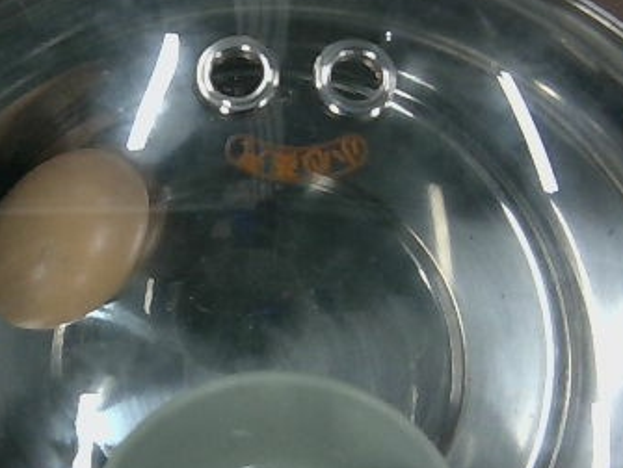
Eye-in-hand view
point (601, 259) depth (from camera) - 23.2 cm
point (361, 324) distance from viewpoint - 27.5 cm
point (501, 335) depth from viewpoint - 26.5 cm
